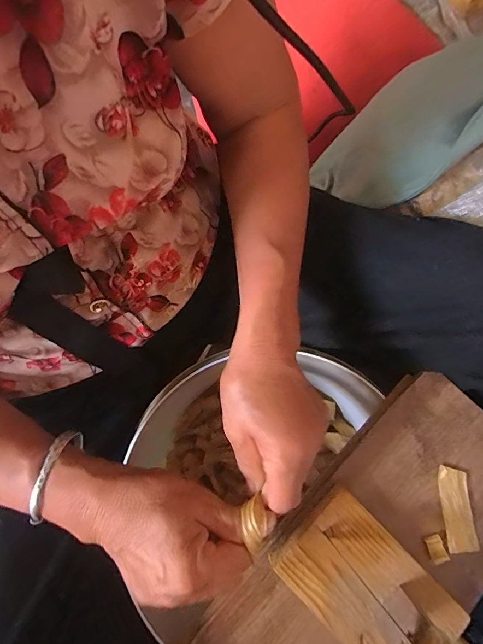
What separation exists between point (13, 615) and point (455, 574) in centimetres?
36.1

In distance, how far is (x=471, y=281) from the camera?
30.1 cm

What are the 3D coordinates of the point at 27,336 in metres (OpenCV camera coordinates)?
(-0.155, 0.010, 0.277)

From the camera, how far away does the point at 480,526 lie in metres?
0.345

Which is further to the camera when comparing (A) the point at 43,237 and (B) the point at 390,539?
(B) the point at 390,539

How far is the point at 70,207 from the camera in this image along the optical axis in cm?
22.0

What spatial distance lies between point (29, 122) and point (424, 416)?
379mm

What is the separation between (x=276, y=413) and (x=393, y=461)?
171 mm

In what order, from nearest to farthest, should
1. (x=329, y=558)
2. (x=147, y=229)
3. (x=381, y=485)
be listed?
1. (x=147, y=229)
2. (x=329, y=558)
3. (x=381, y=485)

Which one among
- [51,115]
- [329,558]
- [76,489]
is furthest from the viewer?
[329,558]

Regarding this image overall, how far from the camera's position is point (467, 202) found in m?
0.355

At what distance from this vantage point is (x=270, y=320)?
10.97 inches

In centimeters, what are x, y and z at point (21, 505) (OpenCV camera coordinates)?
(-15.1, 12.6, 26.2)

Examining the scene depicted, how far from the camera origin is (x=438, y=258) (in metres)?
0.318

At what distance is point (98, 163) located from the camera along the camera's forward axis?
0.214 metres

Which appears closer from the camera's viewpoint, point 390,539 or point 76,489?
point 76,489

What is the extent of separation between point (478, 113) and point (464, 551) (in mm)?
412

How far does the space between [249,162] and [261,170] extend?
0.035 ft

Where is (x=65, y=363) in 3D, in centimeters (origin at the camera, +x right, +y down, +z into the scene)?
(-14.2, 3.3, 30.9)

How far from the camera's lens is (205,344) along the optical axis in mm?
405

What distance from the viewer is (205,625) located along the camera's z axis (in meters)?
0.330

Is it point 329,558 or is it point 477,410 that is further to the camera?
point 477,410

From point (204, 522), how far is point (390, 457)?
195 millimetres
